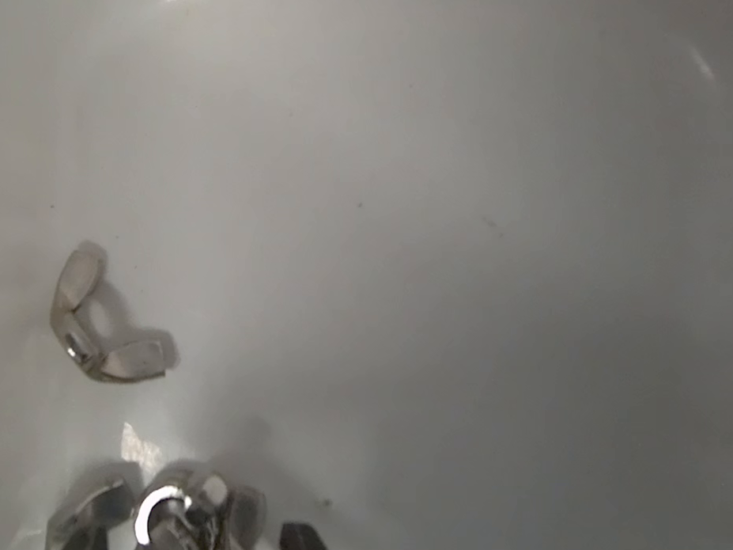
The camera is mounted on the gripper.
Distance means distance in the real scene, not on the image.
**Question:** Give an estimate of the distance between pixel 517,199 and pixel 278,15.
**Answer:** 6.3cm

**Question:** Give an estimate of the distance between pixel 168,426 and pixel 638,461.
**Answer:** 9.8cm

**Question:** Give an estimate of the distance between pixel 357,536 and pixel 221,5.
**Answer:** 11.5cm

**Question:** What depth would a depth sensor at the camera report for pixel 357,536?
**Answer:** 12.6cm

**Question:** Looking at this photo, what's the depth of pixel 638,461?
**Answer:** 13.0cm

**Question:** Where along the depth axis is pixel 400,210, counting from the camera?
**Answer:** 12.2cm

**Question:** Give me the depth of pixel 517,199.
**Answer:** 12.4cm

